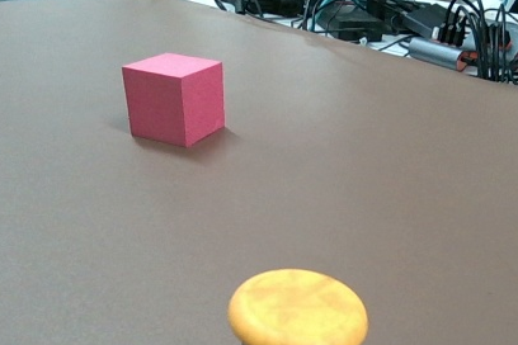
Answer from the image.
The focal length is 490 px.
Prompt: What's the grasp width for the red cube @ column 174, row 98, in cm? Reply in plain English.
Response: Edge to edge, the red cube @ column 174, row 98 spans 8.1 cm.

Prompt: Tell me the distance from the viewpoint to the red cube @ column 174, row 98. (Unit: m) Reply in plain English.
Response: The camera sees the red cube @ column 174, row 98 at a depth of 0.390 m.

